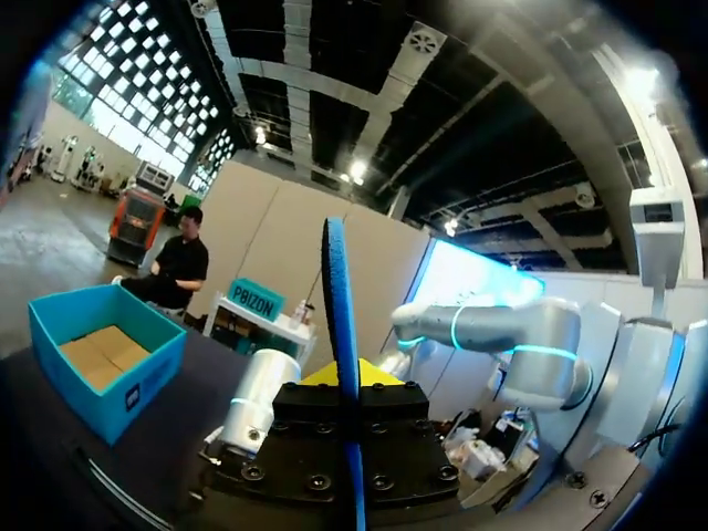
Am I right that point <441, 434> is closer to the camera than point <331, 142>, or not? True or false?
True
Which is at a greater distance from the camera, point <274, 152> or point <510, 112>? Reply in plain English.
Point <274, 152> is farther.
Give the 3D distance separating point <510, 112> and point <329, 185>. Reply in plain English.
The distance is about 5.94m.
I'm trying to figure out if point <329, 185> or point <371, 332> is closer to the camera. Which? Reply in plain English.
Point <371, 332> is nearer.
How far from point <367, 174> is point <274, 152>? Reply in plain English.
Around 3.22m.
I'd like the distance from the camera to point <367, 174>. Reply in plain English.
Close to 6.70m.
